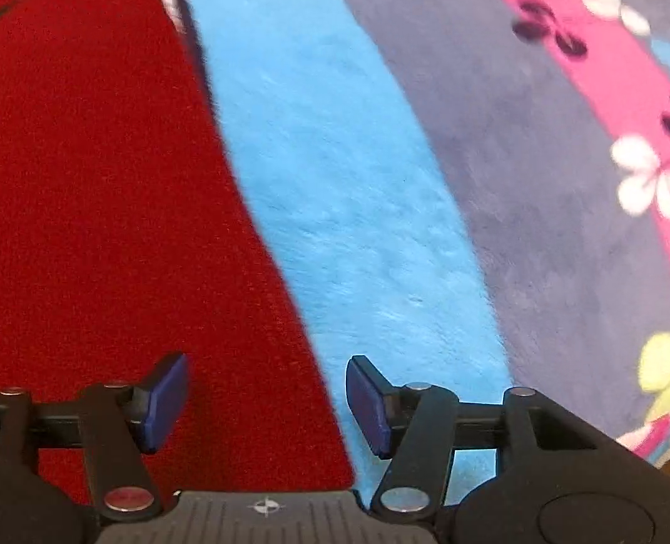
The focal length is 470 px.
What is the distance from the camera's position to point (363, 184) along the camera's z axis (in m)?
0.221

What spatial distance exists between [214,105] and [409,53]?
0.120 m

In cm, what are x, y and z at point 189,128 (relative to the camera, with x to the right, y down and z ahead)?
(-7.2, -7.2, 22.0)

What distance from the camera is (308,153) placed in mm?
225

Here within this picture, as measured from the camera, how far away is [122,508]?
0.052m

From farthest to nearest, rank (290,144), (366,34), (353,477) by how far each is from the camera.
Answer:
(366,34)
(290,144)
(353,477)

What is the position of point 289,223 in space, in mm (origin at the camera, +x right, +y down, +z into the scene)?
(-20, -22, 211)

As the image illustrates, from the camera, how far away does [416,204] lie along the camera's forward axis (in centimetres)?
21.9

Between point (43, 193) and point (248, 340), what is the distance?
0.419 feet

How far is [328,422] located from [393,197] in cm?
10.7

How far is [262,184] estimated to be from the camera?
217 mm

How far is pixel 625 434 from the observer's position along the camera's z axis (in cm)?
18.9

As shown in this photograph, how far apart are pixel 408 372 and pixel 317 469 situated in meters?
0.055

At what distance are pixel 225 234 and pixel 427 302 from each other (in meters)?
0.094

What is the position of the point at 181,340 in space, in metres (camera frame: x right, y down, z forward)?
(-0.061, 0.028, 0.180)

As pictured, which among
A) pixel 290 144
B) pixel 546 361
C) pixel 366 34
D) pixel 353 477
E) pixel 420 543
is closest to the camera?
pixel 420 543

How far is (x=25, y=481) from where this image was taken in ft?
0.170

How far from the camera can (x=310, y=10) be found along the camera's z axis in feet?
0.890

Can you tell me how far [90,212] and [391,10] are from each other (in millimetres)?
227

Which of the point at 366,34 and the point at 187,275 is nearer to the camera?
the point at 187,275

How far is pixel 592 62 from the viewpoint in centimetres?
27.1

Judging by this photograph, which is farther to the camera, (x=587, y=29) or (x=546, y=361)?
(x=587, y=29)

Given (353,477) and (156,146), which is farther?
(156,146)
